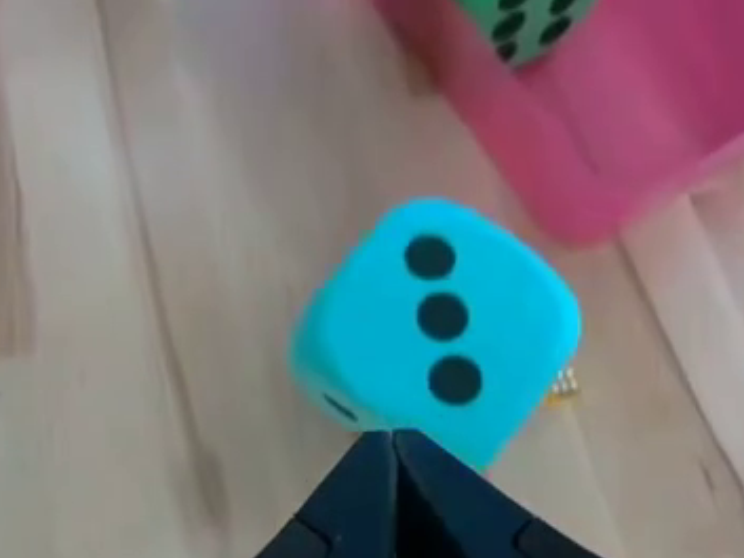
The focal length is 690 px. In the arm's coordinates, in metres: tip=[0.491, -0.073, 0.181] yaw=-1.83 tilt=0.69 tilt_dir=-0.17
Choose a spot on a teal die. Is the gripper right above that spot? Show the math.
Teal die: pixel (437, 335)
Where the gripper would land: (395, 536)
Gap right in the picture ≈ 0.014 m
Gap up in the picture ≈ 0.059 m
Picture right, in the arm's axes = (cos(yaw), sin(yaw)) = (cos(-1.83), sin(-1.83)) = (-0.256, -0.967)
Picture up, in the arm's axes = (-sin(yaw), cos(yaw)) = (0.967, -0.256)
Move = gap right · picture right + gap up · picture up = 0.014 · (-0.256, -0.967) + 0.059 · (0.967, -0.256) = (0.053, -0.029) m
Target = tip + move = (0.491, -0.073) + (0.053, -0.029) = (0.544, -0.102) m
Distance to move = √(0.053² + (-0.029)²) = 0.060 m
Lined up (within 0.02 m)? 0.060 ≥ 0.02, so no
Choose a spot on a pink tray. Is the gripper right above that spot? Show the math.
Pink tray: pixel (700, 64)
Where the gripper would land: (395, 536)
Gap right in the picture ≈ 0.159 m
Gap up in the picture ≈ 0.228 m
Picture right, in the arm's axes = (cos(yaw), sin(yaw)) = (cos(-1.83), sin(-1.83)) = (-0.256, -0.967)
Picture up, in the arm's axes = (-sin(yaw), cos(yaw)) = (0.967, -0.256)
Move = gap right · picture right + gap up · picture up = 0.159 · (-0.256, -0.967) + 0.228 · (0.967, -0.256) = (0.180, -0.212) m
Target = tip + move = (0.491, -0.073) + (0.180, -0.212) = (0.671, -0.285) m
Distance to move = √(0.180² + (-0.212)²) = 0.278 m
Lined up (within 0.02 m)? 0.278 ≥ 0.02, so no
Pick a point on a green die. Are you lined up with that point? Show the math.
Green die: pixel (525, 9)
Where the gripper would land: (395, 536)
Gap right in the picture ≈ 0.062 m
Gap up in the picture ≈ 0.218 m
Picture right, in the arm's axes = (cos(yaw), sin(yaw)) = (cos(-1.83), sin(-1.83)) = (-0.256, -0.967)
Picture up, in the arm's axes = (-sin(yaw), cos(yaw)) = (0.967, -0.256)
Move = gap right · picture right + gap up · picture up = 0.062 · (-0.256, -0.967) + 0.218 · (0.967, -0.256) = (0.195, -0.116) m
Target = tip + move = (0.491, -0.073) + (0.195, -0.116) = (0.686, -0.189) m
Distance to move = √(0.195² + (-0.116)²) = 0.227 m
Lined up (within 0.02 m)? 0.227 ≥ 0.02, so no
